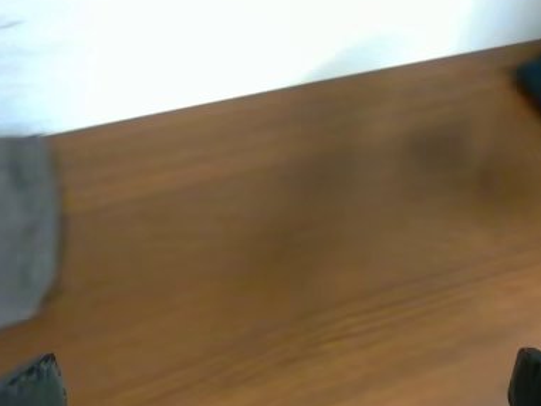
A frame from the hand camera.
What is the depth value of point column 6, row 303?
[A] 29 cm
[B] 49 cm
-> B
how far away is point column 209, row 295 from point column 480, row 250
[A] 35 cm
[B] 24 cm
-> A
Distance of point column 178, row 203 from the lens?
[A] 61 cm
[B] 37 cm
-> A
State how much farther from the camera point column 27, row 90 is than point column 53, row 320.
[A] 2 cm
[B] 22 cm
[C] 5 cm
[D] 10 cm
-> D
